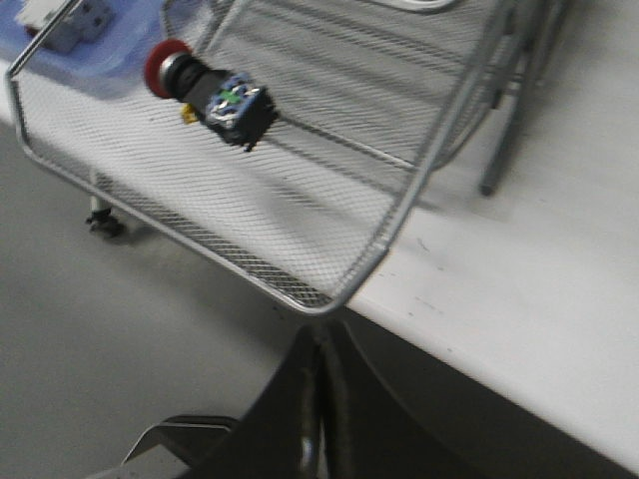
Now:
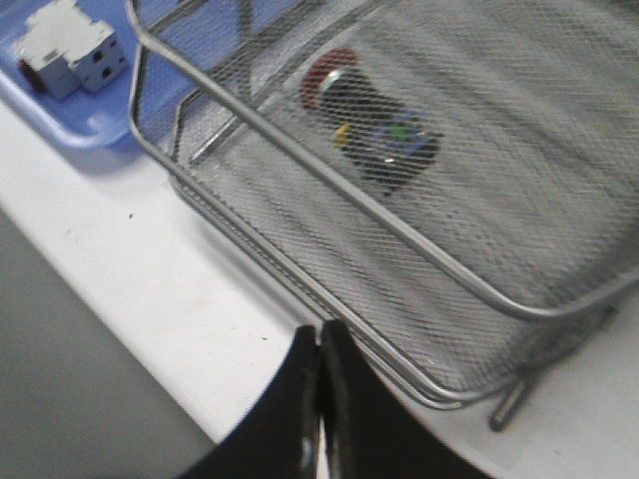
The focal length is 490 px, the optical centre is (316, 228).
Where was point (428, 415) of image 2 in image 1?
[430, 201]
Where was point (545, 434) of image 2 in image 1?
[530, 189]
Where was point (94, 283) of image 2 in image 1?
[133, 179]
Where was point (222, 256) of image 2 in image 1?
hidden
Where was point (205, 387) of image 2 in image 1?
[243, 228]
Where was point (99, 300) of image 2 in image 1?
[141, 190]
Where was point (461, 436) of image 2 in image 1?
[460, 208]
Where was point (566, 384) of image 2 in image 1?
[541, 148]
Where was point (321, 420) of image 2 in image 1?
on the gripper
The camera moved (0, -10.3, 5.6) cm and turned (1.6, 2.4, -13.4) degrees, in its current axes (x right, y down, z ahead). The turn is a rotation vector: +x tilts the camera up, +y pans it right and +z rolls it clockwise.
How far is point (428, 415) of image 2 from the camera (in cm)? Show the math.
Match in image 1: (430, 201)
Lens distortion: small
With the camera's turn undone = (430, 201) rotated by (-1.6, -2.4, 13.4) degrees = (410, 239)
Parallax in y = 239 - 415 = -176 px
Pixels from centre = 239 - 228 = 11 px
Depth = (focal length * move down - pixels from centre * move ahead) / parallax = (490 * (-10.3) - 11 * 5.6) / (-176) = (-5047 - 61.6) / (-176) = -5108.6 / (-176) = 29.0 cm
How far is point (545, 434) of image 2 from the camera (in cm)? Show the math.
Match in image 1: (530, 189)
Lens distortion: small
With the camera's turn undone = (530, 189) rotated by (-1.6, -2.4, 13.4) degrees = (508, 251)
Parallax in y = 251 - 434 = -183 px
Pixels from centre = 251 - 228 = 23 px
Depth = (focal length * move down - pixels from centre * move ahead) / parallax = (490 * (-10.3) - 23 * 5.6) / (-183) = (-5047 - 128.8) / (-183) = -5175.8 / (-183) = 28.3 cm
